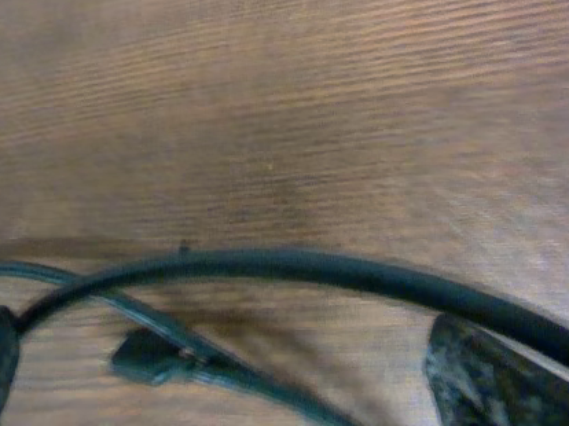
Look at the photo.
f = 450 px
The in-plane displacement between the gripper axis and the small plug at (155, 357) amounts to 23 mm to the left and 46 mm down.
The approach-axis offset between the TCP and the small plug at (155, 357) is 39 mm.
